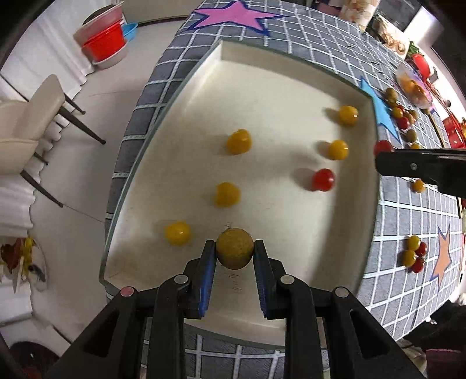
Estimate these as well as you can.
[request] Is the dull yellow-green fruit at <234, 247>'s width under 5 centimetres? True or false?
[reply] true
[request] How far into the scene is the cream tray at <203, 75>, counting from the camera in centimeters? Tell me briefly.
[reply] Close to 17.3 centimetres.
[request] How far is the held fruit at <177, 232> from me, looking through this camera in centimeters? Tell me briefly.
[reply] About 13.2 centimetres.
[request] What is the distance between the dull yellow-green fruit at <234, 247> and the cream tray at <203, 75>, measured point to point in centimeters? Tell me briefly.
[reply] approx 19.0 centimetres
